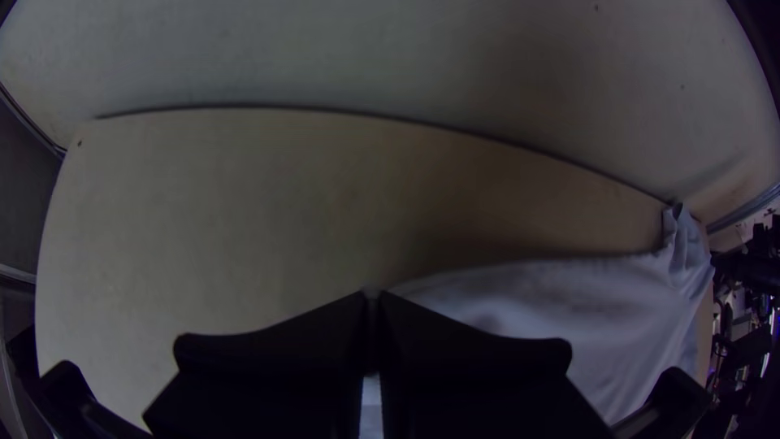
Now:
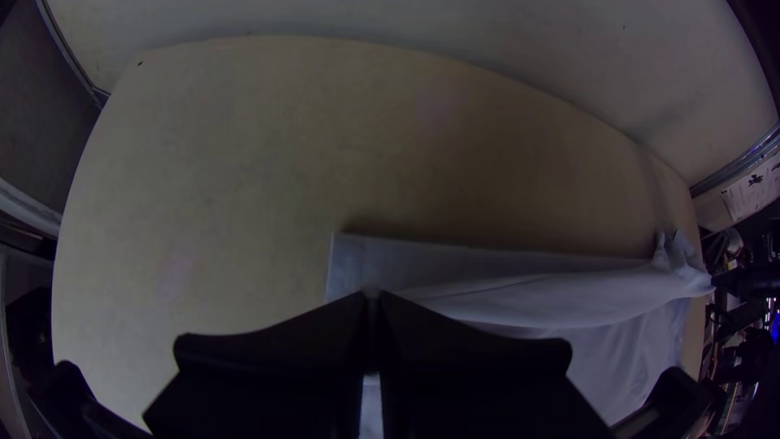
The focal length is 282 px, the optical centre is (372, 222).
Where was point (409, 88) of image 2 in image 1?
[394, 197]
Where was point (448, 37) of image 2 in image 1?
[457, 98]
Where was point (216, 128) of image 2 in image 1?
[148, 269]
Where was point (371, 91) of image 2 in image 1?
[339, 210]
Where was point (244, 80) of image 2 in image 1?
[174, 192]
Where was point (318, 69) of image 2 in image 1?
[265, 172]
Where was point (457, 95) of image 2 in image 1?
[463, 199]
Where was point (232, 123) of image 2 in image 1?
[164, 264]
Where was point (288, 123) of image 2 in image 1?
[227, 271]
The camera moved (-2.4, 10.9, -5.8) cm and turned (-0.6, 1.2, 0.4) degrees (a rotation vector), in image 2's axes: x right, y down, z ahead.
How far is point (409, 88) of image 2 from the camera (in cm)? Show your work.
Same point in image 1: (394, 197)
Lens distortion: too large to triangulate
Depth ≈ 24.4 cm
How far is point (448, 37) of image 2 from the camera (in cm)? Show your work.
Same point in image 1: (457, 98)
Lens distortion: too large to triangulate
Depth ≈ 26.3 cm
